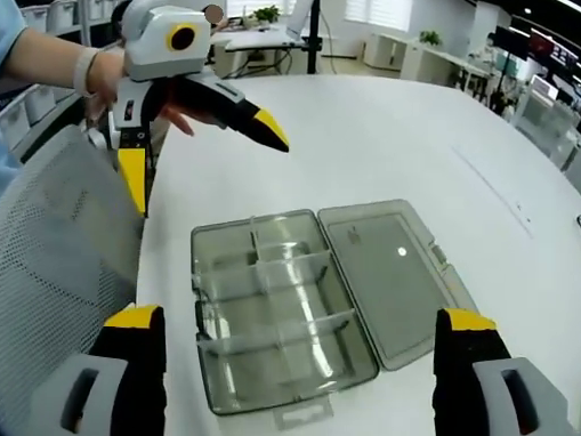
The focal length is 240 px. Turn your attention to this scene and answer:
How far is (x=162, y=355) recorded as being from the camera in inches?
3.12

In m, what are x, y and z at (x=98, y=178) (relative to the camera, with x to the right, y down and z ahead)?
(-0.229, -0.042, 0.218)

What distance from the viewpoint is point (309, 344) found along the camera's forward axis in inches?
7.30

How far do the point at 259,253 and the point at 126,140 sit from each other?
163 mm

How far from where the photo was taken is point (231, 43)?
673 mm

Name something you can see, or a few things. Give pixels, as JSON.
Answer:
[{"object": "mesh chair", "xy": [42, 255]}]

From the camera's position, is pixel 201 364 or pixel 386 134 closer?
pixel 201 364

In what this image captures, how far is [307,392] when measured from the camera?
0.157 meters

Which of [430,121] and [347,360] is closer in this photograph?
[347,360]

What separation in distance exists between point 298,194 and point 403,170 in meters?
0.182

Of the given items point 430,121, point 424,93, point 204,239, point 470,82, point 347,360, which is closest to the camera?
point 347,360

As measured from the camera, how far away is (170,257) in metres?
0.240

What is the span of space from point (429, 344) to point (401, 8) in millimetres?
5509

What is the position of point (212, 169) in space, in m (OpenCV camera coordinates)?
(-0.116, -0.071, 0.341)

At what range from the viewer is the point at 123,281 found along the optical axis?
0.226 metres

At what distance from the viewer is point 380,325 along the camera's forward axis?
0.171m

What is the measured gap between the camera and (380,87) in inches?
25.91

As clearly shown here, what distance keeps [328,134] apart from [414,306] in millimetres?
332
